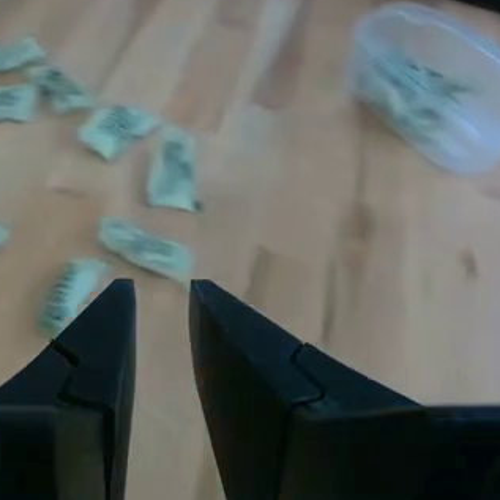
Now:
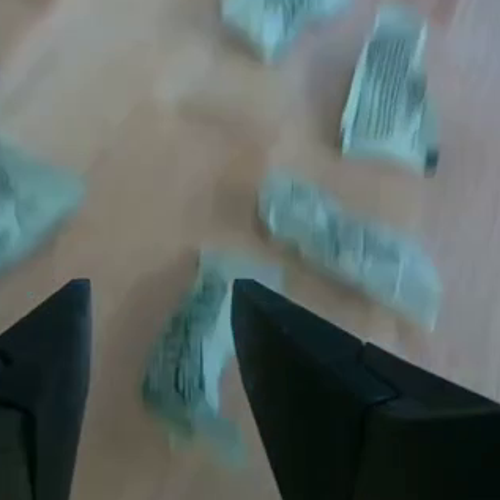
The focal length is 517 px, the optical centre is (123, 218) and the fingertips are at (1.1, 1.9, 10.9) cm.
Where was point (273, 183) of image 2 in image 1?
[108, 222]
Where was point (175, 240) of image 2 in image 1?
[55, 253]
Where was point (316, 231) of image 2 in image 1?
[129, 244]
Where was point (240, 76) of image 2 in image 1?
[93, 169]
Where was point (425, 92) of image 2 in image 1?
[192, 170]
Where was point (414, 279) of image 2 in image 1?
[179, 263]
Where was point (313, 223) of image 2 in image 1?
[127, 240]
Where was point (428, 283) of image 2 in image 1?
[187, 264]
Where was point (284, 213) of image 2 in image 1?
[112, 237]
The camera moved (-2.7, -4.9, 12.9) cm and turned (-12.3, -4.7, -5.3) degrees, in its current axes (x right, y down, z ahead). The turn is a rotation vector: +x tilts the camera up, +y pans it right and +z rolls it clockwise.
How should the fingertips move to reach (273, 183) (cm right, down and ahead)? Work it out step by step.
Match in image 1: (108, 222)
Lens distortion: small
Corrected for the turn = (108, 222) rotated by (12.3, 4.7, 5.3) degrees = (156, 110)
Parallax in x = 156 - 273 = -117 px
Pixels from centre = 156 - 123 = 33 px
Depth = (focal length * move right - pixels from centre * move ahead) / parallax = (517 * (-2.7) - 33 * 12.9) / (-117) = (-1395.9 - 425.7) / (-117) = -1821.6 / (-117) = 15.6 cm
Right of the camera = (x - centre x) * depth / focal length = (273 - 123) * 15.6 / 517 = 4.5 cm
Down from the camera = (y - centre y) * depth / focal length = (183 - 218) * 15.6 / 517 = -1.1 cm
From the fingertips = (right, down, depth) - fingertips = (4.5, -1.1, 15.6) - (1.1, 1.9, 10.9) = (3.4, -3.0, 4.7) cm
Would closing now pinch that exact spot? no
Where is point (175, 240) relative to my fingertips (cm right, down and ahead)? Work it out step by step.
Match in image 1: (55, 253)
Lens distortion: small
Corrected for the turn = (55, 253) rotated by (12.3, 4.7, 5.3) degrees = (100, 137)
Parallax in y = 137 - 240 = -103 px
Pixels from centre = 137 - 218 = -81 px
Depth = (focal length * move down - pixels from centre * move ahead) / parallax = (517 * (-4.9) - (-81) * 12.9) / (-103) = (-2533.3 - (-1044.9)) / (-103) = -1488.4 / (-103) = 14.5 cm
Right of the camera = (x - centre x) * depth / focal length = (175 - 123) * 14.5 / 517 = 1.5 cm
Down from the camera = (y - centre y) * depth / focal length = (240 - 218) * 14.5 / 517 = 0.6 cm
From the fingertips = (right, down, depth) - fingertips = (1.5, 0.6, 14.5) - (1.1, 1.9, 10.9) = (0.4, -1.3, 3.6) cm
Would closing now pinch that exact spot? no
